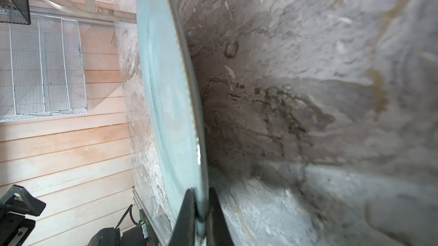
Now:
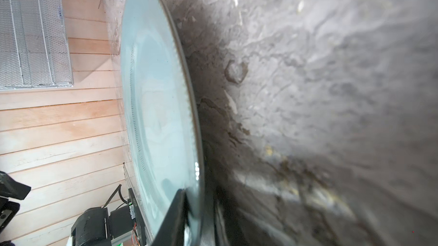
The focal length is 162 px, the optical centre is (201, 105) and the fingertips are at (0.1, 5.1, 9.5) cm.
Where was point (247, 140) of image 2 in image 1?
[243, 92]
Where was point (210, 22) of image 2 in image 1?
[212, 24]
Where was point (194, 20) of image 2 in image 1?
[200, 26]
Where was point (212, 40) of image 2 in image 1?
[214, 35]
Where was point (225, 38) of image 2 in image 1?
[223, 30]
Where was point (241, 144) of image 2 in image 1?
[240, 97]
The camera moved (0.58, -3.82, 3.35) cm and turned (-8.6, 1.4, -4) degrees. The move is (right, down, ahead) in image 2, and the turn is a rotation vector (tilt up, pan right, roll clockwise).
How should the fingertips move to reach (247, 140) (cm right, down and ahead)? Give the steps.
Same point in image 1: (243, 92)
Lens distortion: small
With the camera's turn undone = (243, 92) rotated by (8.6, -1.4, 4) degrees = (241, 70)
Shift in y = 70 - 140 = -70 px
Pixels from centre = 70 - 105 = -35 px
Depth = (focal length * move down - pixels from centre * move ahead) / shift = (162 * (-3.82) - (-35) * 3.35) / (-70) = (-618.84 - (-117.25)) / (-70) = -501.59 / (-70) = 7.2 cm
Right of the camera ≈ 2.0 cm
Down from the camera ≈ 1.4 cm
From the fingertips = (right, down, depth) - fingertips = (2.0, 1.4, 7.2) - (0.1, 5.1, 9.5) = (1.9, -3.7, -2.3) cm
If I closed now, would that point be between the fingertips? no
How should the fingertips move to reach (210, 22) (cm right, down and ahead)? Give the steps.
Same point in image 1: (212, 24)
Lens distortion: small, but non-square pixels can throw off triangulation
Depth by eye ≈ 8.7 cm
Right of the camera ≈ 0.5 cm
Down from the camera ≈ -4.2 cm
From the fingertips = (right, down, depth) - fingertips = (0.5, -4.2, 8.7) - (0.1, 5.1, 9.5) = (0.4, -9.3, -0.8) cm
If I closed now, would that point be between the fingertips? no
